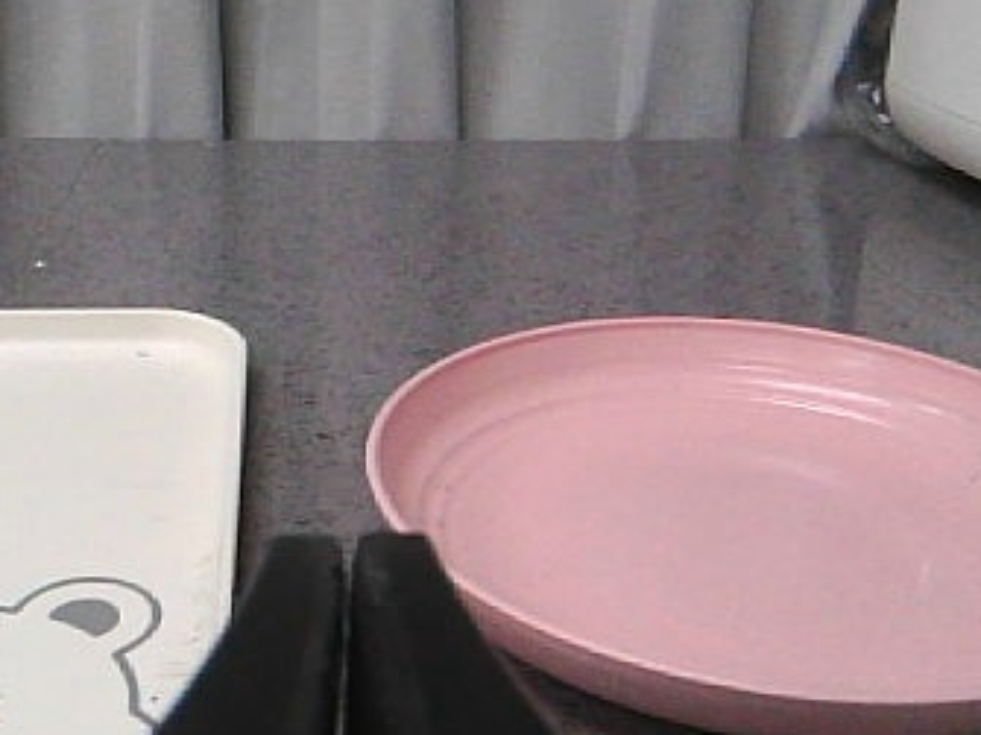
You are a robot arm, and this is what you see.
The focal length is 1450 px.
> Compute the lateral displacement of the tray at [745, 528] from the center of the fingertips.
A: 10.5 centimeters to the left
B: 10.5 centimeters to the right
B
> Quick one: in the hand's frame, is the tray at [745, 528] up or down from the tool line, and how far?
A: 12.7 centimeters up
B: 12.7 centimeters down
B
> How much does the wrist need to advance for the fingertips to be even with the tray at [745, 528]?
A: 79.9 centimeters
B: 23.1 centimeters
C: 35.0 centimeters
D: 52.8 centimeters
B
